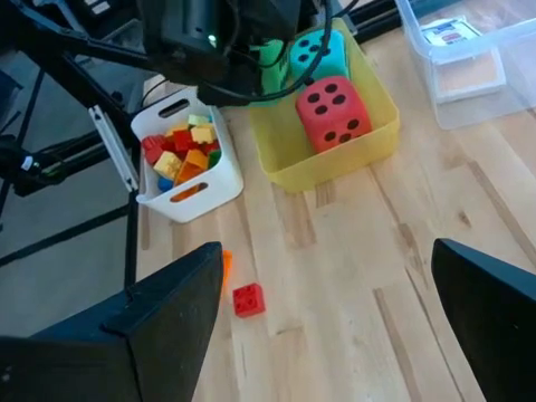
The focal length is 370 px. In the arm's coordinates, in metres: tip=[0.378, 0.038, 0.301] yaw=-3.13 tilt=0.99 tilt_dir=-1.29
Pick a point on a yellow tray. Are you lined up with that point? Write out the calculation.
Yellow tray: at (297, 168)
Where the gripper would land if lowered vertically: (432, 382)
Error right in the picture ≈ -0.113 m
Error up in the picture ≈ 0.239 m
Picture right, in the arm's axes = (cos(yaw), sin(yaw)) = (cos(-3.13), sin(-3.13)) = (-1.000, -0.012)
Picture up, in the arm's axes = (-sin(yaw), cos(yaw)) = (0.012, -1.000)
Move = error right · picture right + error up · picture up = -0.113 · (-1.000, -0.012) + 0.239 · (0.012, -1.000) = (0.116, -0.238) m
New position = tip + move = (0.378, 0.038) + (0.116, -0.238) = (0.494, -0.200) m
Length of the move = √(0.116² + (-0.238)²) = 0.265 m
Lined up (within 0.02 m)? 0.265 ≥ 0.02, so no
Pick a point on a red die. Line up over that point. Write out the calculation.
Red die: at (332, 112)
Where the gripper would land if lowered vertically: (432, 382)
Error right in the picture ≈ -0.059 m
Error up in the picture ≈ 0.295 m
Picture right, in the arm's axes = (cos(yaw), sin(yaw)) = (cos(-3.13), sin(-3.13)) = (-1.000, -0.012)
Picture up, in the arm's axes = (-sin(yaw), cos(yaw)) = (0.012, -1.000)
Move = error right · picture right + error up · picture up = -0.059 · (-1.000, -0.012) + 0.295 · (0.012, -1.000) = (0.063, -0.294) m
New position = tip + move = (0.378, 0.038) + (0.063, -0.294) = (0.441, -0.256) m
Length of the move = √(0.063² + (-0.294)²) = 0.301 m
Already lined up (within 0.02 m)? 0.301 ≥ 0.02, so no
